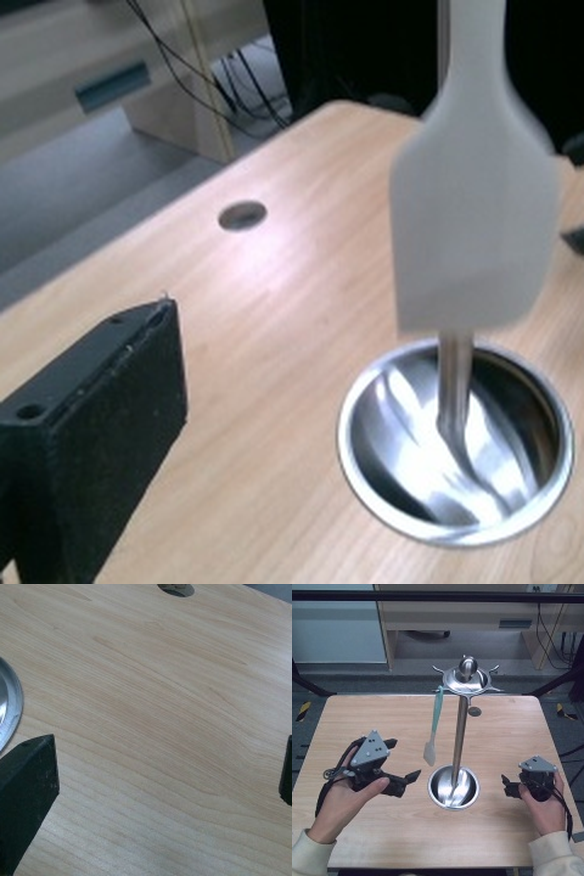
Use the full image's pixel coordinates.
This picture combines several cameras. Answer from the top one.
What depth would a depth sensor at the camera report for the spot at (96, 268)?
51.4 cm.

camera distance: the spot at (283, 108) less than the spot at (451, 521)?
No.

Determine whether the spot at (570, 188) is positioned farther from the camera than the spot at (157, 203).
No.

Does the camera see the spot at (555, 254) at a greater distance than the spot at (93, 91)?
No.

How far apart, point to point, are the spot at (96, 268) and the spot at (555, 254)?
41.1 cm.

